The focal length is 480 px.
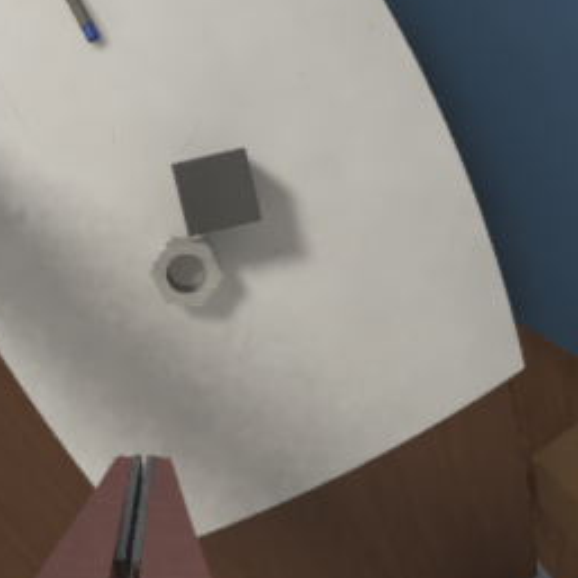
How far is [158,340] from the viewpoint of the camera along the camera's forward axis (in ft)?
1.007

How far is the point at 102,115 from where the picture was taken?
0.266 meters

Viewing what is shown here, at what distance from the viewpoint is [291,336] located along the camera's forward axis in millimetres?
323

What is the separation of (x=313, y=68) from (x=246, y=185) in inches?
3.86

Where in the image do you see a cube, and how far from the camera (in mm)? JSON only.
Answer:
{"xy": [217, 192], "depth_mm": 251}

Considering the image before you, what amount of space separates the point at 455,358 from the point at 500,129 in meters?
0.535

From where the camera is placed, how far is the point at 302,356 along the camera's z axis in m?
0.328

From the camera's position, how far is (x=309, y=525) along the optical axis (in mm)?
371

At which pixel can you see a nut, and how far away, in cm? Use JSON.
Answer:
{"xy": [187, 291], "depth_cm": 28.8}

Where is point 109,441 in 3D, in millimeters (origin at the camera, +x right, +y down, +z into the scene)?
(-128, 113, 319)

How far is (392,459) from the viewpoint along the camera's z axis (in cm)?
36.8

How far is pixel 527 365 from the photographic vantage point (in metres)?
1.240

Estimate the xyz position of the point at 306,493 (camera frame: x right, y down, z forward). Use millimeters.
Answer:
(19, 163, 362)

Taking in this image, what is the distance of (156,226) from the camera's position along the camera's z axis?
289 mm
